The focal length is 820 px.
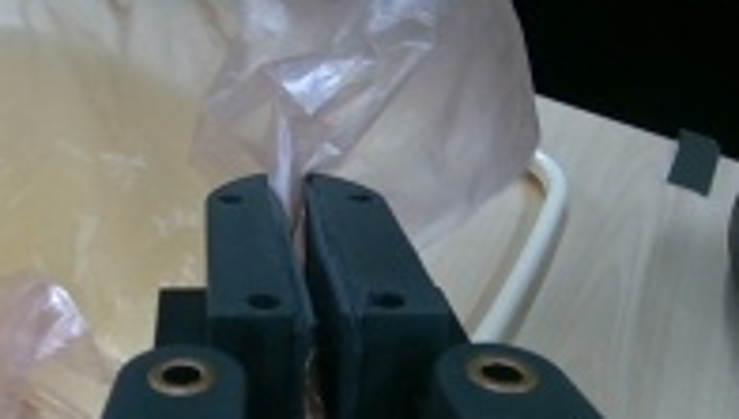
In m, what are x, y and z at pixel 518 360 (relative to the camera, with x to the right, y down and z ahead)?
(0.013, 0.013, 0.077)

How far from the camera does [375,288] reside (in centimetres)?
8.4

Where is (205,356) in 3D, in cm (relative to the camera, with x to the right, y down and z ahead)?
(-1.5, 1.3, 7.2)

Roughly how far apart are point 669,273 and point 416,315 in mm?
367

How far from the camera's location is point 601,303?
0.398 meters

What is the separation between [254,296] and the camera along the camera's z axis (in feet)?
0.268

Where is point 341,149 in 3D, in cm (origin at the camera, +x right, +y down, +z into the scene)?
(-0.5, -1.0, 14.2)

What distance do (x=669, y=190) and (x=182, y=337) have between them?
0.420 metres

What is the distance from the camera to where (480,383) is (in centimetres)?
7.4

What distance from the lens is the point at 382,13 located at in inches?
6.13

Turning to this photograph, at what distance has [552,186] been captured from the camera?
17.65 inches

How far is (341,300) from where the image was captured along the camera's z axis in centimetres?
8.4

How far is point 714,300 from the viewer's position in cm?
41.0

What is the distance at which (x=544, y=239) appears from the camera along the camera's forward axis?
0.420 m

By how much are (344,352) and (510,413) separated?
18 mm

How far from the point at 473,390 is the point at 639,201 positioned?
405 millimetres
